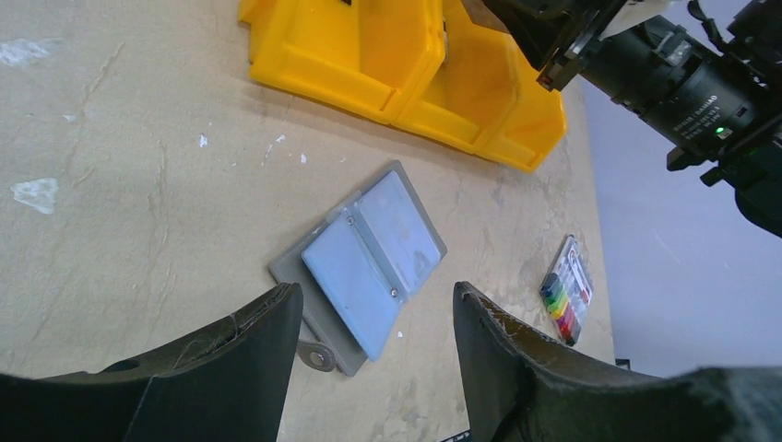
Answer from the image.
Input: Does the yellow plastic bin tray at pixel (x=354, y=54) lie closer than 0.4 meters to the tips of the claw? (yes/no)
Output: yes
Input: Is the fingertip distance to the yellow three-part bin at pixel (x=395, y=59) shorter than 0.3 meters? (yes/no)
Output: yes
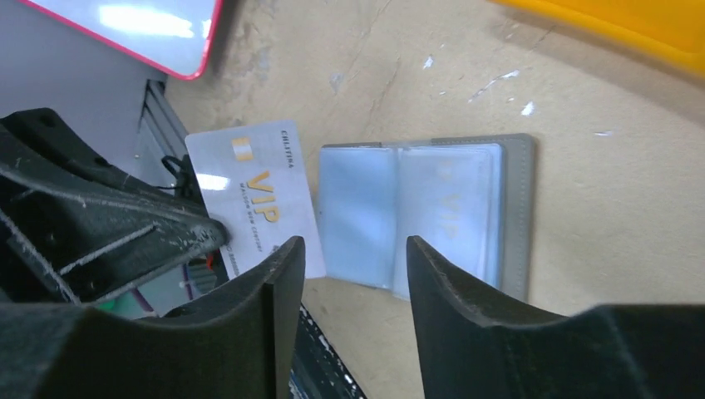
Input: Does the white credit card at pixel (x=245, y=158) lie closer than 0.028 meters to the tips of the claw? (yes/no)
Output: no
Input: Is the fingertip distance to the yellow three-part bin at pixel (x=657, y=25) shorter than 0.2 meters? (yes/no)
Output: yes
